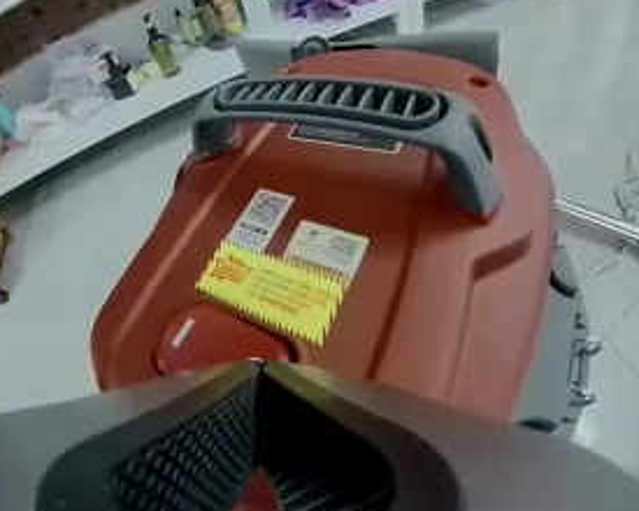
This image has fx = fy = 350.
Taking the spot at (252, 52) as the reference, how far behind it is the spot at (282, 24) in depth in m? Answer in JSON. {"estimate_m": 0.594}
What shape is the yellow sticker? The yellow sticker is a rectangle with zigzag edges.
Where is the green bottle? The green bottle is on the white shelf.
What's the z-distance of the vacuum cleaner @ (363, 198) from the camera in m? Answer in JSON. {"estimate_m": 0.148}
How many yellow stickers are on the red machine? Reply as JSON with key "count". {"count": 1}
